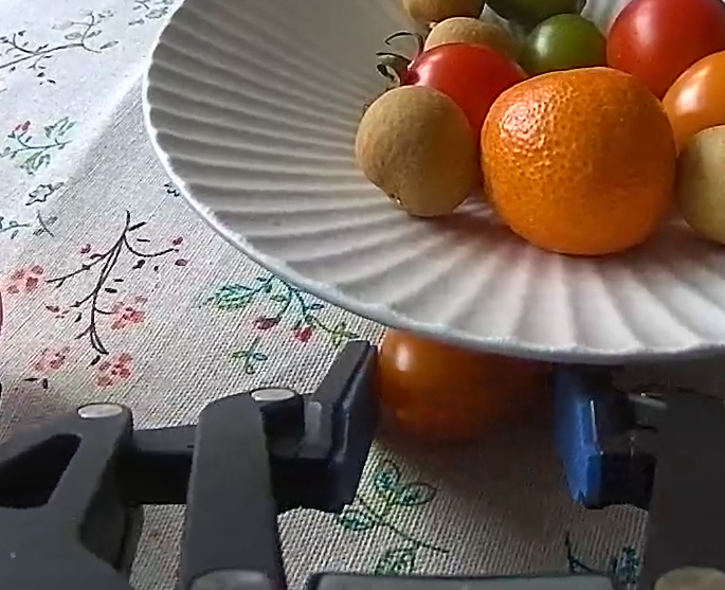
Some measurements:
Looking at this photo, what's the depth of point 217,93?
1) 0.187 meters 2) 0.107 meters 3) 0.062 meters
1)
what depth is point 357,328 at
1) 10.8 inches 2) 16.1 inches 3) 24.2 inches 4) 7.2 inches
4)
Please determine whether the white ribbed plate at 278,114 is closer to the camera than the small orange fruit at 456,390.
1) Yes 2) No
2)
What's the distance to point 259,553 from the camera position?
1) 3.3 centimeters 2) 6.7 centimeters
2)
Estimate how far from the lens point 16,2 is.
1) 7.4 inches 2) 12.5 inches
2)
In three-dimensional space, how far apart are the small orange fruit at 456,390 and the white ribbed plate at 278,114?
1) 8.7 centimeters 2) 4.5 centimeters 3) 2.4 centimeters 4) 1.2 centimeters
1)
